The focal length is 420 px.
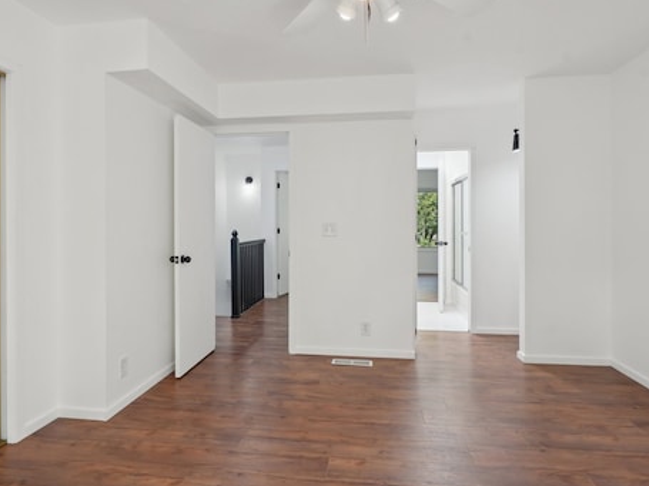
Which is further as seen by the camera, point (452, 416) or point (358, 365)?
point (358, 365)

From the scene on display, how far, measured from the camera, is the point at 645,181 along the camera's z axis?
3086mm

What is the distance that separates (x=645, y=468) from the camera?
209 centimetres

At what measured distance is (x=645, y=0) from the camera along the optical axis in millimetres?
2346

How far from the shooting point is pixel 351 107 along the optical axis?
11.4 feet

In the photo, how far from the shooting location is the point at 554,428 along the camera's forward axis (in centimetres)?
250

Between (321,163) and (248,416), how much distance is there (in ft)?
7.22

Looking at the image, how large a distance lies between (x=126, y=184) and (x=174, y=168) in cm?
50

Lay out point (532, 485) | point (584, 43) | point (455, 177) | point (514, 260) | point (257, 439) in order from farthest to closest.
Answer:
point (455, 177), point (514, 260), point (584, 43), point (257, 439), point (532, 485)

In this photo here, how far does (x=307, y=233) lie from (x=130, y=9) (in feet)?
7.18

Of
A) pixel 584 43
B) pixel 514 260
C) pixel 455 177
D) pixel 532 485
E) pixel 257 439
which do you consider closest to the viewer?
pixel 532 485

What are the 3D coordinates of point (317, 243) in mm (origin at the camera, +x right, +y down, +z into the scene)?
(-72, -4, 3823)

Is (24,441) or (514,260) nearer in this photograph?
(24,441)

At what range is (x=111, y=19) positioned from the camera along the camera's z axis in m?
2.38

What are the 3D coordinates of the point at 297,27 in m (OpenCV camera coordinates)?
(-0.14, -1.10, 2.09)

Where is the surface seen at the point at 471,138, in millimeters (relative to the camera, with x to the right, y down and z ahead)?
(1596, -1142, 4581)

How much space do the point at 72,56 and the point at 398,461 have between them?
9.63ft

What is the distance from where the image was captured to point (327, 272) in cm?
383

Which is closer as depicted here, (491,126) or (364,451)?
(364,451)

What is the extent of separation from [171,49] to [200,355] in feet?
7.94

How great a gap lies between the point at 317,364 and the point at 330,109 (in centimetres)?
217

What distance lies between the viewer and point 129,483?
1897 millimetres

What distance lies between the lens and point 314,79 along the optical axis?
3.47m
